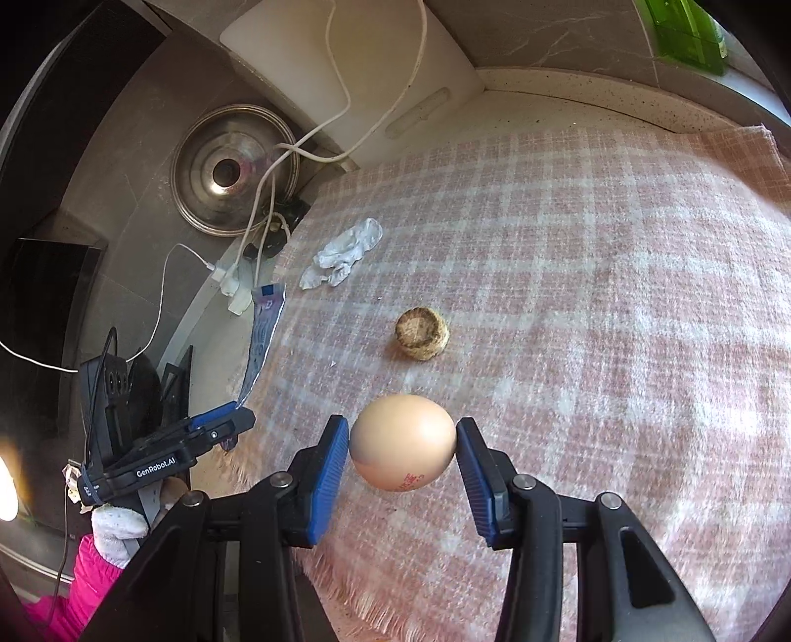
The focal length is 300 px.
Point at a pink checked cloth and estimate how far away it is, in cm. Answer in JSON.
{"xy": [593, 276], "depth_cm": 17.0}
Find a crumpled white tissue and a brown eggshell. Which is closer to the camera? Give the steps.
Crumpled white tissue: pixel (345, 252), depth ≈ 33.6 cm
Brown eggshell: pixel (404, 441), depth ≈ 10.2 cm
Depths: 10.2 < 33.6
Closer to the camera: brown eggshell
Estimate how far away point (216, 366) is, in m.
0.499
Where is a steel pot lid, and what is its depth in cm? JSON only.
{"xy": [232, 170], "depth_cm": 48.2}
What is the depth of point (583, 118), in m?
0.240
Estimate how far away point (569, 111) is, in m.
0.258
